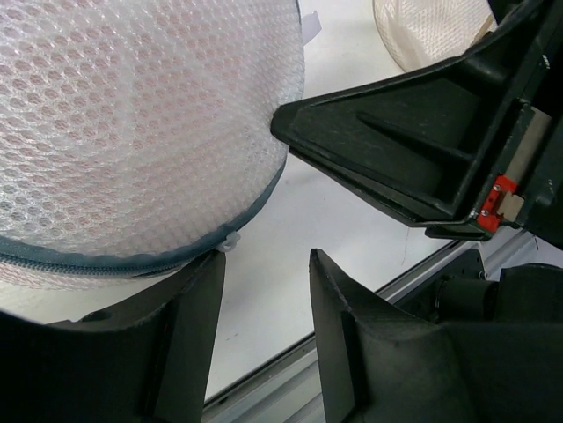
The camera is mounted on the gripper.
Which is further off, point (416, 218) or point (439, 66)?
point (416, 218)
camera to point (178, 74) longer than camera to point (298, 152)?
nope
Has point (86, 68) got more than 0.07 meters of space between it and the camera?
yep
how far away is point (178, 74) from point (298, 152)
around 0.061 meters
Depth reading at point (443, 151)?
around 0.136 meters
Need depth of point (296, 239) from the camera.
around 0.315 meters
